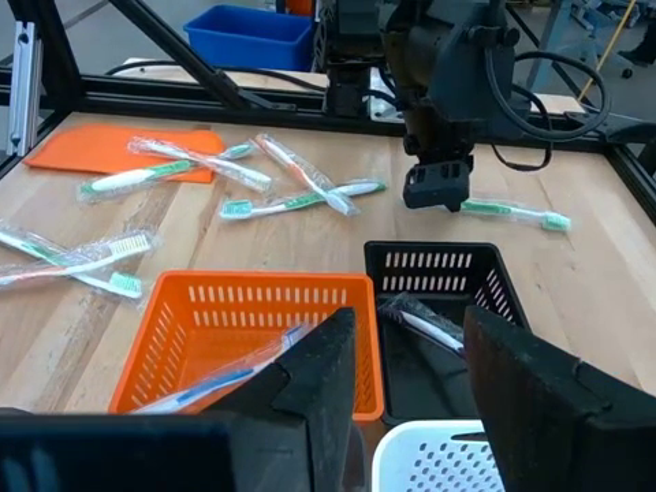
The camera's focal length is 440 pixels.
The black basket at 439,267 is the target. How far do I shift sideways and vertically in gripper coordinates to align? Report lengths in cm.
5.2 cm right / 9.1 cm down.
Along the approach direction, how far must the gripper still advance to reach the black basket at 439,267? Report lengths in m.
~0.250 m.
